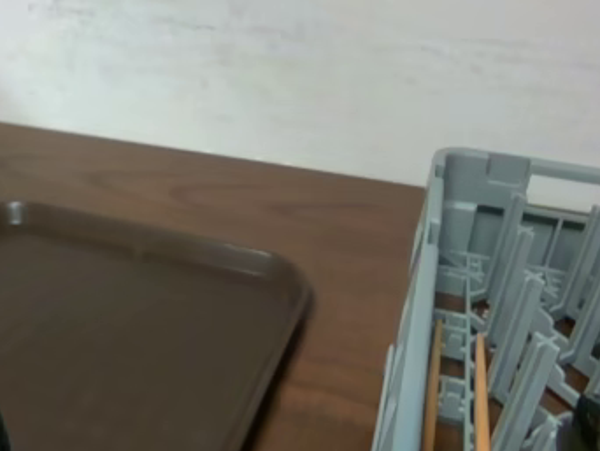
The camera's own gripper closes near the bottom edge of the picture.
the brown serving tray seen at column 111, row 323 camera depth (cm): 37.9
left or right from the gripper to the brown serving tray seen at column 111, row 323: left
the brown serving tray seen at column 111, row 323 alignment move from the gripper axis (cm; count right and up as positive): (-11.1, -13.7)
